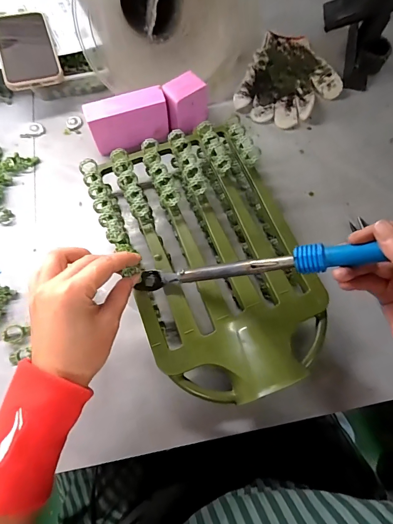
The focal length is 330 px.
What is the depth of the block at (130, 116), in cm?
46.8
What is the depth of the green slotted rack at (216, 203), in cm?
39.5
